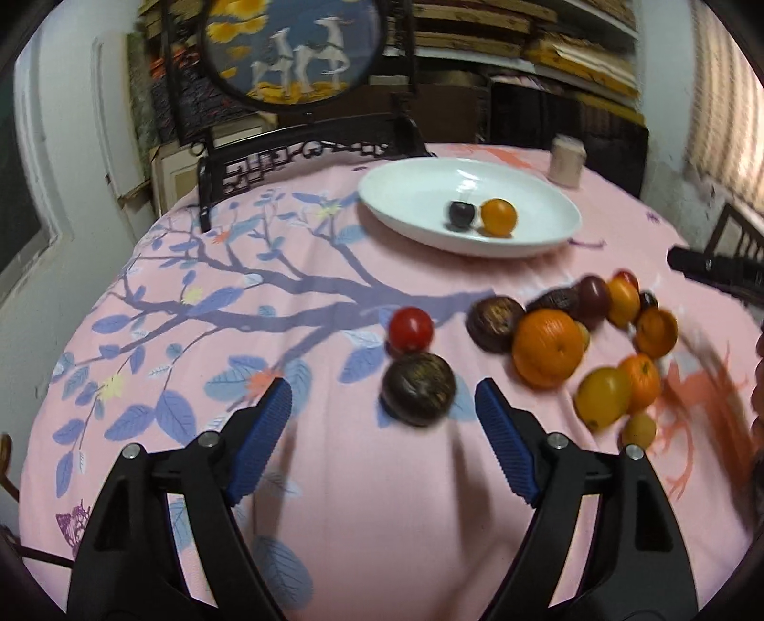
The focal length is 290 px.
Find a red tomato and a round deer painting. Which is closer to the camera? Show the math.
Red tomato: at (409, 330), depth ~ 16.7 cm
Round deer painting: at (301, 68), depth ~ 32.3 cm
Compare the depths: 16.7 < 32.3
Answer: red tomato
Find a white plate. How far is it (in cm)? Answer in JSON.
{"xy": [409, 195], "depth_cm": 34.9}
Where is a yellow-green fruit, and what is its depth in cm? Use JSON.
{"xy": [603, 395], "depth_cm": 11.9}
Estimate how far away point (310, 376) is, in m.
0.169
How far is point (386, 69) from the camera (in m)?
0.944
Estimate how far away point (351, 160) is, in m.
0.486
